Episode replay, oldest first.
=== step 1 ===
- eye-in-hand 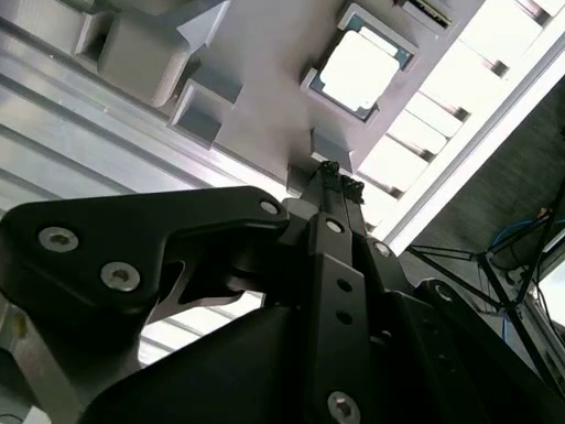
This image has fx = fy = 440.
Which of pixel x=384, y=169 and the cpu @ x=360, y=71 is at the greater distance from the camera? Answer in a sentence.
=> Pixel x=384, y=169 is further away.
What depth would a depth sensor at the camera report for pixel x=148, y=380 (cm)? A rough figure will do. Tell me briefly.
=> 6 cm or so.
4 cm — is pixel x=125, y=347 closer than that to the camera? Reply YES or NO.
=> NO.
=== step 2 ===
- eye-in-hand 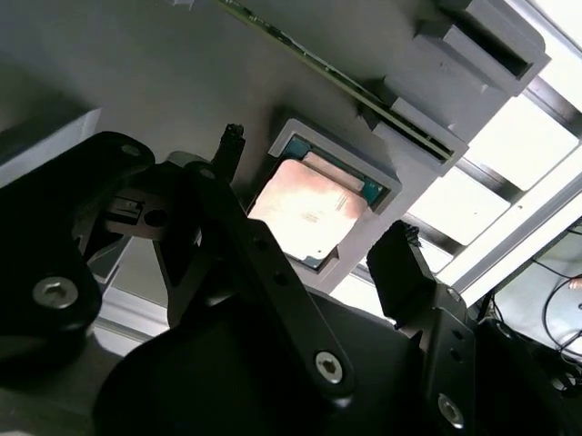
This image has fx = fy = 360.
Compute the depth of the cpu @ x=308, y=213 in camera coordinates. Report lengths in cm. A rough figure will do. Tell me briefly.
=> About 16 cm from the camera.
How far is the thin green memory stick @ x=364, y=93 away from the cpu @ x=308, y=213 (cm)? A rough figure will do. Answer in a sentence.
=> My estimate is 6 cm.
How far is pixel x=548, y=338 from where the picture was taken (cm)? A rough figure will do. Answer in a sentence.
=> The camera is 133 cm from pixel x=548, y=338.
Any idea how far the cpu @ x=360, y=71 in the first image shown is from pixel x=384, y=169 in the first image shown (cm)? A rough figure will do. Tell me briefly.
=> Estimated: 9 cm.
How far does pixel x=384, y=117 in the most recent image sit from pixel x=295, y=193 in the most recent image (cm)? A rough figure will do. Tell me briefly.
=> Straight line: 5 cm.
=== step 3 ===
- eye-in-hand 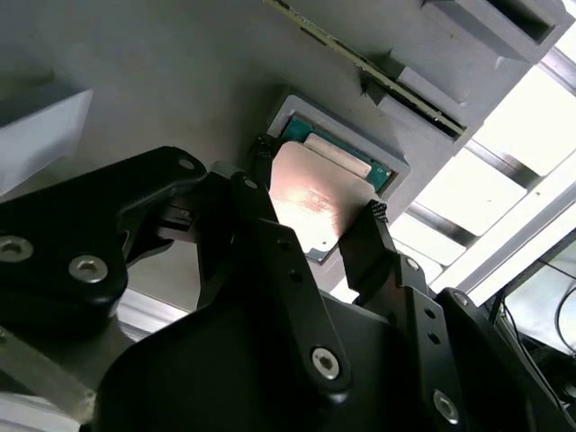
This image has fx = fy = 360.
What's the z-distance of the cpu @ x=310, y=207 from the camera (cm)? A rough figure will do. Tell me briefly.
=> About 14 cm.
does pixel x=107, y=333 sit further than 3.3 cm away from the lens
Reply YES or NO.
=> YES.
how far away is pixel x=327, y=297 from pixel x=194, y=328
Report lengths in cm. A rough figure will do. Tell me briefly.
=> About 3 cm.
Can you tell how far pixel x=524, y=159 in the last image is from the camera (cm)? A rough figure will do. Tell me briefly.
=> Depth: 16 cm.
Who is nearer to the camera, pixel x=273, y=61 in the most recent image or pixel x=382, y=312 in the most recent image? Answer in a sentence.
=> I'd say pixel x=382, y=312 in the most recent image.
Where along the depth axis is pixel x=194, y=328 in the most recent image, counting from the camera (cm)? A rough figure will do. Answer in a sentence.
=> I'd say 7 cm.
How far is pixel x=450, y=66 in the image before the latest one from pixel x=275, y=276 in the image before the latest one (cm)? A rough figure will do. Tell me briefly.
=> ~11 cm
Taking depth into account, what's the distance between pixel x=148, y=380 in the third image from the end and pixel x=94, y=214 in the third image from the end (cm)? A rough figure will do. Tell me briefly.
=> Roughly 4 cm.
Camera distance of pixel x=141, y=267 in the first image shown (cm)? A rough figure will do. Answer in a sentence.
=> I'd estimate 8 cm.
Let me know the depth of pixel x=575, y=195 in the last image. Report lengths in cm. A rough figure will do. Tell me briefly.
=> Maybe 17 cm.
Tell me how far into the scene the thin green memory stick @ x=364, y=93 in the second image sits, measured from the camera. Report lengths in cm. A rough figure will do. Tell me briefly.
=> Estimated at 13 cm.
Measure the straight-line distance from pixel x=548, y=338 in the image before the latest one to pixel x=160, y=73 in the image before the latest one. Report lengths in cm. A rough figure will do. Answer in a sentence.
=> That's roughly 165 cm.
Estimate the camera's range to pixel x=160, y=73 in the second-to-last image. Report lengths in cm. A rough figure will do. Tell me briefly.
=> Roughly 14 cm.
